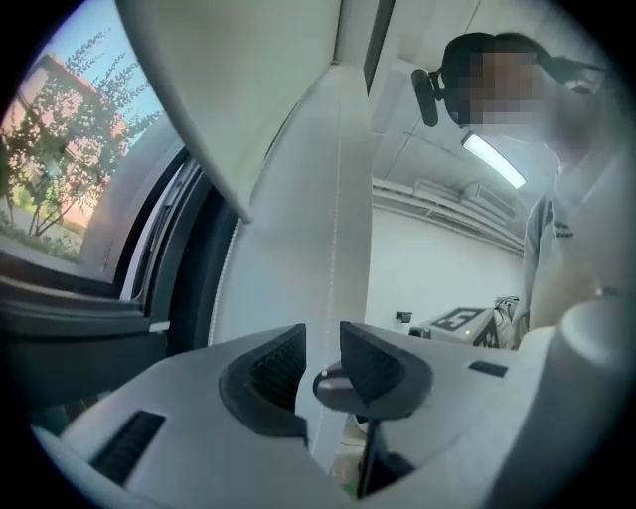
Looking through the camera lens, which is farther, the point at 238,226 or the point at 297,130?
the point at 297,130

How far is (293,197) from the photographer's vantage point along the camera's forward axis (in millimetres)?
251

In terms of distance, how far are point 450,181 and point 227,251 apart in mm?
2603

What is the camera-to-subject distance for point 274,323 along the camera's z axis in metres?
0.195

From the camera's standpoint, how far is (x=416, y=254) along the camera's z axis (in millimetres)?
1891

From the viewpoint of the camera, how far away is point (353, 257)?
0.736 ft

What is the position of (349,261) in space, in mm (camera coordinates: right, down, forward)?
(45, 13, 223)

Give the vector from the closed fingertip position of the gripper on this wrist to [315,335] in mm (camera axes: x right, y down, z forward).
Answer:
(-14, 61, 83)

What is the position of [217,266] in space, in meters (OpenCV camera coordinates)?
(-0.153, 0.020, 0.199)

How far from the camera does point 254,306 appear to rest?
0.200 metres

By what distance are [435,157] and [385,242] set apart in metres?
1.265

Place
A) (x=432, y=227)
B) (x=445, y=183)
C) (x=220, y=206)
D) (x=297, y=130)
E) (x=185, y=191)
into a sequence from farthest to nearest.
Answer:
(x=432, y=227)
(x=445, y=183)
(x=297, y=130)
(x=220, y=206)
(x=185, y=191)

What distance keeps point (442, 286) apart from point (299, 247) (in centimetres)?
240.1

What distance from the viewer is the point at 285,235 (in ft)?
0.760

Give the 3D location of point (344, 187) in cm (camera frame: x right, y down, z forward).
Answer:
(4.5, -12.1, 26.0)

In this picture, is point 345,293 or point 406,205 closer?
point 345,293

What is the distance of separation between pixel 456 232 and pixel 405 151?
1.674 m

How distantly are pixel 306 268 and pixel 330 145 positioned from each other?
0.910 ft

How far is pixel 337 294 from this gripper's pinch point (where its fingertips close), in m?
0.101

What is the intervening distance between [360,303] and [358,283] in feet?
0.095

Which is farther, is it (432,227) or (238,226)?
(432,227)

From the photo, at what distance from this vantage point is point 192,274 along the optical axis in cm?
17.4

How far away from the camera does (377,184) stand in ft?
5.272

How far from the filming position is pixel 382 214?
6.726 ft

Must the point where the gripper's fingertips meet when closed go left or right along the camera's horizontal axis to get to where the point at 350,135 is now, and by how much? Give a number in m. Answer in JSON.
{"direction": "right", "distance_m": 0.067}

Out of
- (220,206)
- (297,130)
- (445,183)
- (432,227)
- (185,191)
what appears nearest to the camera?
(185,191)

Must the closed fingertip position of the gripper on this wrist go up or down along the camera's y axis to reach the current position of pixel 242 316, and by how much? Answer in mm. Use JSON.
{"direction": "down", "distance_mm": 39}
